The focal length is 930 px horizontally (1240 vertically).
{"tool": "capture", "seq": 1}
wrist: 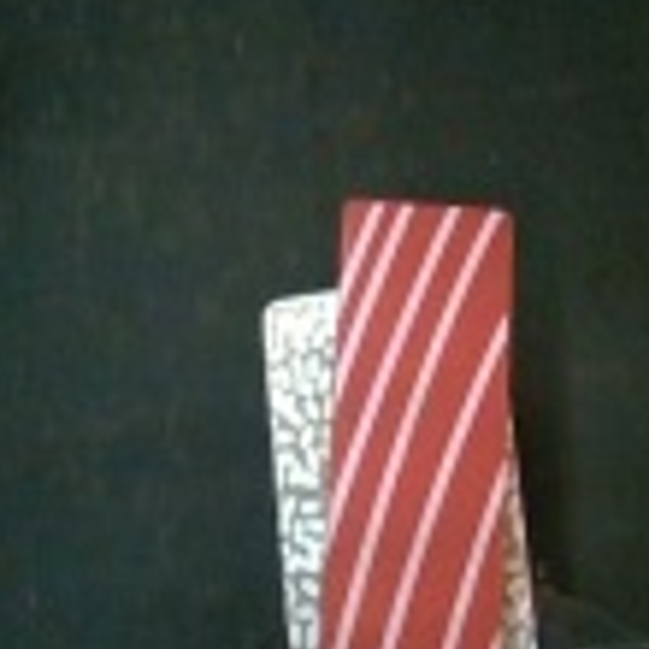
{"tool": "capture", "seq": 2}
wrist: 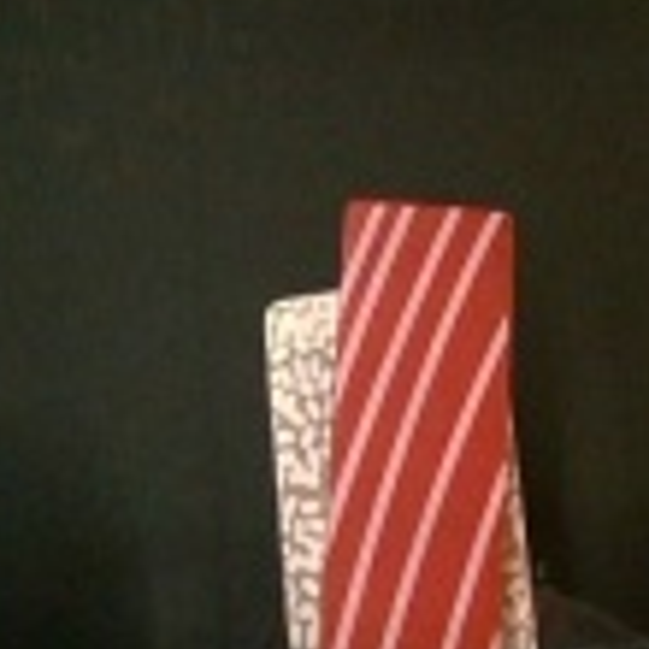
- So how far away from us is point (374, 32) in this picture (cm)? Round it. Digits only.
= 19
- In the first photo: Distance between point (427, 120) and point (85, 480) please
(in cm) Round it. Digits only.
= 8
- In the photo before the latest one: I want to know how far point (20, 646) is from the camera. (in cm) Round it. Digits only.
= 17
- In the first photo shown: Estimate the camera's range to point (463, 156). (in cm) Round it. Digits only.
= 17
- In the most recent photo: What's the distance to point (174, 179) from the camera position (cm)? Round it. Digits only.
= 19
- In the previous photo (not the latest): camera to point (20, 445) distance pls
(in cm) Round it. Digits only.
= 17
